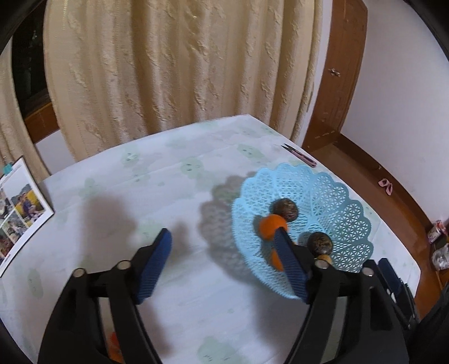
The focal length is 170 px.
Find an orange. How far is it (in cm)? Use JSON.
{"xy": [268, 224], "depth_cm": 21.4}
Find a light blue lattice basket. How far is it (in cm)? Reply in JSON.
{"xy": [328, 210], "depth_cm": 25.3}
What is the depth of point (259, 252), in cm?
20.9
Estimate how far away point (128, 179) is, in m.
0.300
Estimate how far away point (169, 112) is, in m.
0.627
